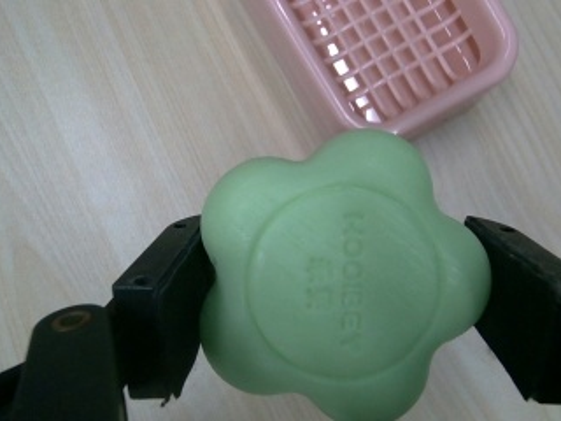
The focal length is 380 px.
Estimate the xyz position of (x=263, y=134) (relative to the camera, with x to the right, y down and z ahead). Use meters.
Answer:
(-0.008, -0.036, 0.180)

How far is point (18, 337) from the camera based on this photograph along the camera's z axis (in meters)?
0.173

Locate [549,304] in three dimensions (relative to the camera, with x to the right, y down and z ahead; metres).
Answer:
(0.047, 0.016, 0.064)

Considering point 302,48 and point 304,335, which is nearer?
point 304,335

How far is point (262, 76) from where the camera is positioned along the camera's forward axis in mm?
182

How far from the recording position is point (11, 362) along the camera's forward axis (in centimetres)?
17.3

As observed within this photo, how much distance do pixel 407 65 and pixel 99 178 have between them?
0.148 metres

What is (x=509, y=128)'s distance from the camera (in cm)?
17.9

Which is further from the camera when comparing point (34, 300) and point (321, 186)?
point (34, 300)

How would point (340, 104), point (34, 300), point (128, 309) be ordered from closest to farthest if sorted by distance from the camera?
point (128, 309) → point (340, 104) → point (34, 300)

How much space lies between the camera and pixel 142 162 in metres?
0.179

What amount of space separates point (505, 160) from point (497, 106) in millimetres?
27

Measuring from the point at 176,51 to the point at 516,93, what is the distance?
0.167 meters

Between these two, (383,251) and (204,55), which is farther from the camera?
(204,55)

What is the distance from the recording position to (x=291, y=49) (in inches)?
6.03

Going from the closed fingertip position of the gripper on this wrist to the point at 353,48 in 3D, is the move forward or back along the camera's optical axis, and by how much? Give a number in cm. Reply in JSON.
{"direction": "forward", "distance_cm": 5.5}

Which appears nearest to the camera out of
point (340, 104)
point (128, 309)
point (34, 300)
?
point (128, 309)

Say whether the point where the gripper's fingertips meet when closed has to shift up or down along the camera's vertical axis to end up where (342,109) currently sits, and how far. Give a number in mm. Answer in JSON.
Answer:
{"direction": "up", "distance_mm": 45}

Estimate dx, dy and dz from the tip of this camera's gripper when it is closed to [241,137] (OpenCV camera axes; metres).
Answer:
(-0.033, -0.041, 0.068)

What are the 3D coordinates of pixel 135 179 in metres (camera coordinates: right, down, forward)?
(-0.066, -0.014, 0.178)

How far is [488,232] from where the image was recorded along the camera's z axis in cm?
8.2

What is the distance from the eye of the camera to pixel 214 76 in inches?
7.19

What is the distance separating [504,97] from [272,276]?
17.2 cm

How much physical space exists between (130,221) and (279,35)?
0.105 metres

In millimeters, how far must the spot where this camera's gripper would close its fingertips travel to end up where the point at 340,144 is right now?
43

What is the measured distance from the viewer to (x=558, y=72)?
0.181 meters

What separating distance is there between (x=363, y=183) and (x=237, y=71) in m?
0.135
